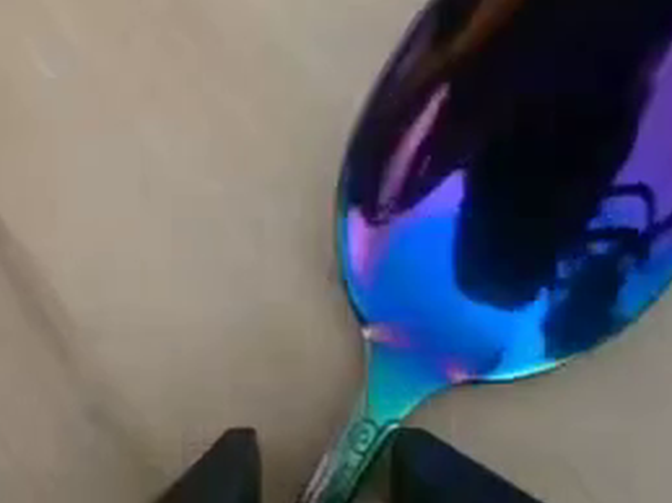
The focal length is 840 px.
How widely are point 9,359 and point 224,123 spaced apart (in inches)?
1.62

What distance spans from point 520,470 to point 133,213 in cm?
5.8

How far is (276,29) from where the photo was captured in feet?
0.366

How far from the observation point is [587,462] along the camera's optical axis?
104 mm

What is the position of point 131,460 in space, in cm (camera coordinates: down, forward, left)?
(2.6, 10.3, 2.6)

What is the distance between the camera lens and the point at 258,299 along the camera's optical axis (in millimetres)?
106

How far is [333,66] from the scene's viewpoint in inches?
4.37

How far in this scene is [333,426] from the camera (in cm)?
10.4

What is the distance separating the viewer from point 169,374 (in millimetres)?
105

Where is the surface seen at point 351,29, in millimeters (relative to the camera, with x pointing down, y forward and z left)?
(-28, 112, -2)

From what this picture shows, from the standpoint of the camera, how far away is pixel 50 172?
0.355 feet

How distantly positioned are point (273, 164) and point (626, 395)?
0.052 metres

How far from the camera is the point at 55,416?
0.340ft

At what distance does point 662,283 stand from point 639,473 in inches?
0.97

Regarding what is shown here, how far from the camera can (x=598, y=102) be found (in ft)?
0.298

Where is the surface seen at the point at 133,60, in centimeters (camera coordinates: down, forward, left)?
(-2.5, 11.1, 2.7)
